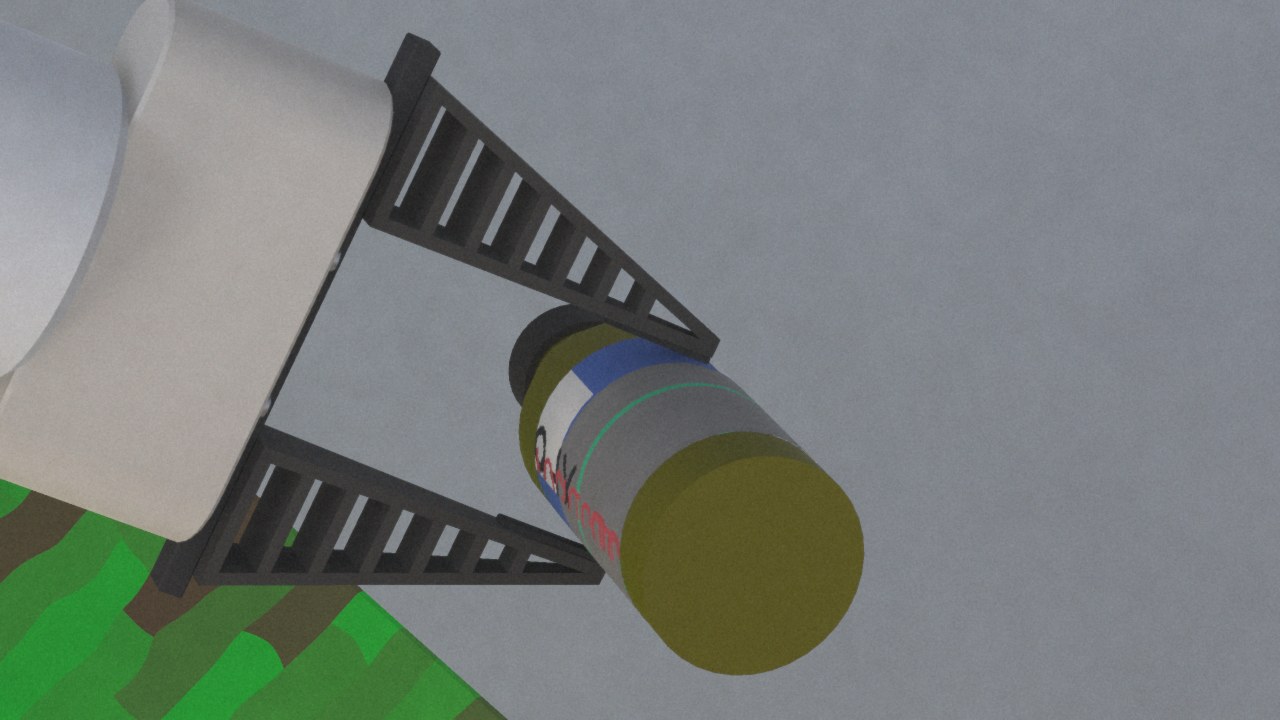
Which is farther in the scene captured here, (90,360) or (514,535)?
(514,535)

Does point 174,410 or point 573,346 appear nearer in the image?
point 174,410

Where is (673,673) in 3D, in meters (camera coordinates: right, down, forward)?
(0.016, 0.153, 2.016)

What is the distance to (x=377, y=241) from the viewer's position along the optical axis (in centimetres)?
210.3

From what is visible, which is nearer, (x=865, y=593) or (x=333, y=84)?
(x=333, y=84)

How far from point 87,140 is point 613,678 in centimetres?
122.5

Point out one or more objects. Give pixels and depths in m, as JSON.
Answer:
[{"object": "bottle", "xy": [685, 494], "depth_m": 0.832}]

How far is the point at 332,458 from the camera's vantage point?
0.88m

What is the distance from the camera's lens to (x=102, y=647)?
1.24m

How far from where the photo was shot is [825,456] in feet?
6.75

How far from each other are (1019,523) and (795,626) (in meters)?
1.20

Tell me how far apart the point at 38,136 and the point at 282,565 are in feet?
0.39

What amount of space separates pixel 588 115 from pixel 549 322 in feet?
3.90

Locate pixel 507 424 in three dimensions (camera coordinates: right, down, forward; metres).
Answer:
(-0.066, 0.032, 2.065)

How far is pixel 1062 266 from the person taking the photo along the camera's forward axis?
6.875 feet

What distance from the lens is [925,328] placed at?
2.08 meters

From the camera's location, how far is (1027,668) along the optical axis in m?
2.02

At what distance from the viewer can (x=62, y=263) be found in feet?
2.65
